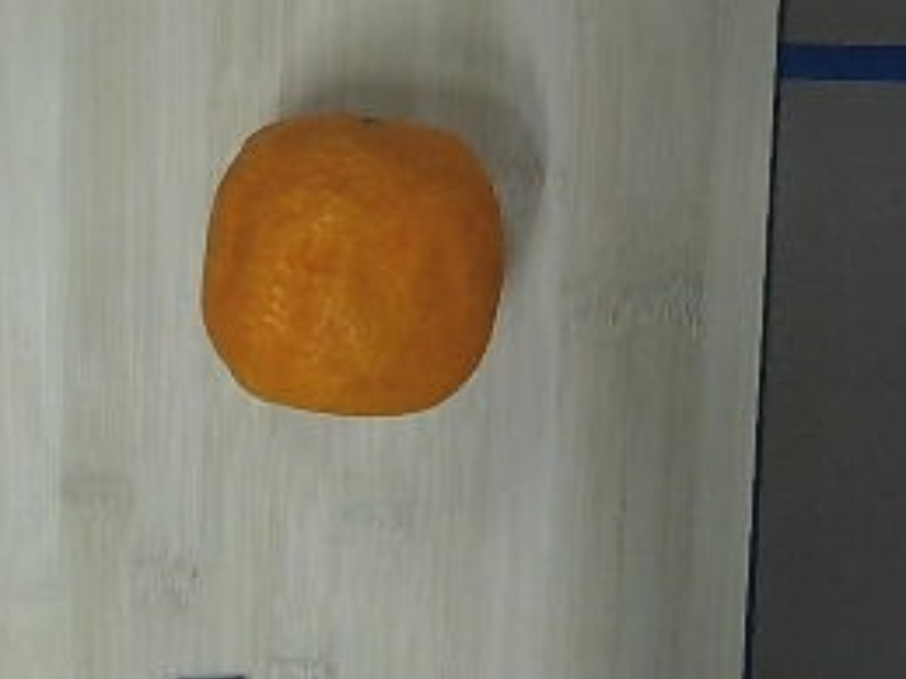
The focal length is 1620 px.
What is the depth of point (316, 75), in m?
0.436
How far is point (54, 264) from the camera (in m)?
0.439
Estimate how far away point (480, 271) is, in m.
0.390
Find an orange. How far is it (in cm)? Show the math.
Position in the image: (355, 267)
Opposite edges: (209, 249), (501, 282)
Span in pixels = sqrt((501 - 209)^2 + (282 - 249)^2) = 294 px
Actual span: about 7.0 cm
Depth = focal length * actual span / span in pixels = 1620 * 7.0 / 294 = 38.6 cm
